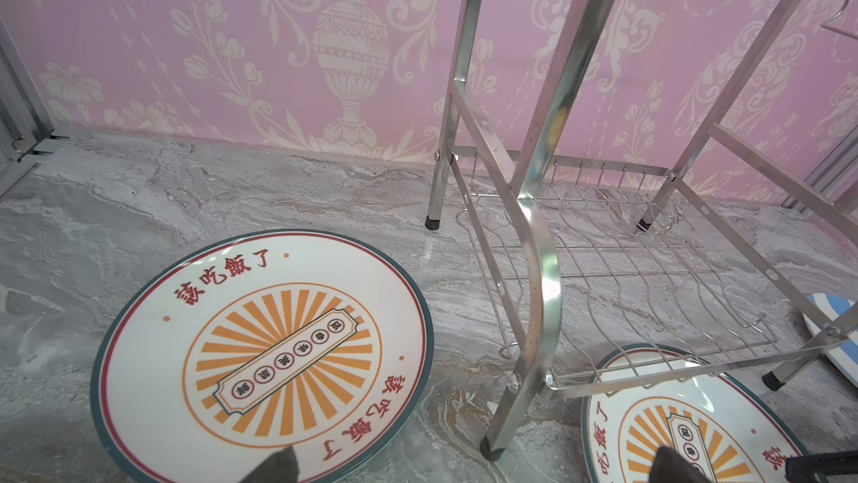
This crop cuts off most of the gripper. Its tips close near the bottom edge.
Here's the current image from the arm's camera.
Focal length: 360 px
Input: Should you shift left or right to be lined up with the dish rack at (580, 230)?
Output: right
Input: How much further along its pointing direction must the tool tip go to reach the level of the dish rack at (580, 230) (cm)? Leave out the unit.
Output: 37.8
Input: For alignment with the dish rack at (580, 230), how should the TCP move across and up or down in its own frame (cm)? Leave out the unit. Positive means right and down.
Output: (14.0, 9.4)
